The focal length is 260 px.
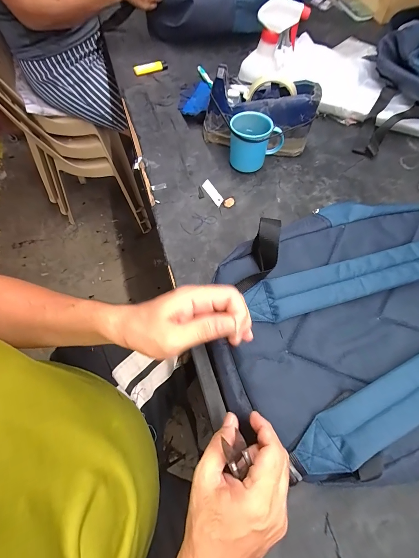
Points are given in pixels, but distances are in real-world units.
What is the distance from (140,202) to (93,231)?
364mm

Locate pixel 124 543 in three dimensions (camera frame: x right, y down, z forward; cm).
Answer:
(-8.7, 26.9, 26.8)

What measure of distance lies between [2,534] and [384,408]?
0.359 m

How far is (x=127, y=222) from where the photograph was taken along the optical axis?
145.5 cm

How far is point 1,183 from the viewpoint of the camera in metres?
1.571

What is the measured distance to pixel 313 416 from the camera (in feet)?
1.041

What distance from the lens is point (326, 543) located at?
300mm

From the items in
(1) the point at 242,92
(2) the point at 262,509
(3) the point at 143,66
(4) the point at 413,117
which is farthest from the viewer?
(3) the point at 143,66

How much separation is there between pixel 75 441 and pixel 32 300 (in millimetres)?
166

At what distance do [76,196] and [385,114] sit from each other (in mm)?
1603

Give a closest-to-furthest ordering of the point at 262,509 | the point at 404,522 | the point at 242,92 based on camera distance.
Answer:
1. the point at 262,509
2. the point at 404,522
3. the point at 242,92

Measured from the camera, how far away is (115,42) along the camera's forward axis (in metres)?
0.703

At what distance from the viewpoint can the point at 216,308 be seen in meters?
0.265

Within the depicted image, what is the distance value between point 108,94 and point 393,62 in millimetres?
738

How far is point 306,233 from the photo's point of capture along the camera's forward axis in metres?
0.381

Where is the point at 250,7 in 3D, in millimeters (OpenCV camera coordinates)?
(98, -655, 634)

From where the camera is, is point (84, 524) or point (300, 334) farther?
point (300, 334)

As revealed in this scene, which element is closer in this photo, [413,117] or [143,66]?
[413,117]

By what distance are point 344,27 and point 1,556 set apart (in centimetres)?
120.9

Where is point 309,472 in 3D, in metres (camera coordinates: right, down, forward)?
(0.113, 0.219, 0.297)

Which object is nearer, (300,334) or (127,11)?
(300,334)

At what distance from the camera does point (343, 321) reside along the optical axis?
0.348 meters

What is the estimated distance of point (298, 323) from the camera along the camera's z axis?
34.9 centimetres
